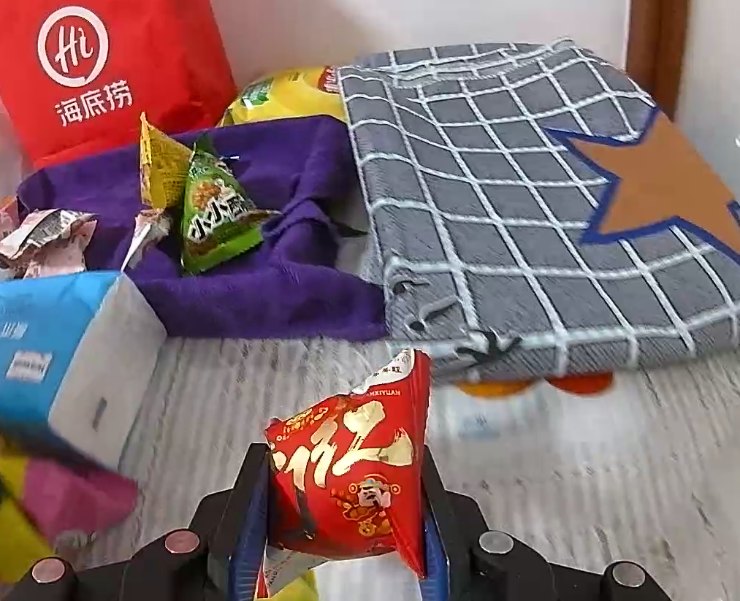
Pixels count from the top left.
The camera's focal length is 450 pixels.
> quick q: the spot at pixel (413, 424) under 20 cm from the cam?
yes
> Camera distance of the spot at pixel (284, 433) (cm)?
10.8 cm
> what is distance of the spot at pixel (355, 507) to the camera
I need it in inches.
3.5 in
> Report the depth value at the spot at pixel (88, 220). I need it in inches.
11.5 in
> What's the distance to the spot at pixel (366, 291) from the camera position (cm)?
22.8 cm
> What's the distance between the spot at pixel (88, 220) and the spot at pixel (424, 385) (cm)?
30.2 cm
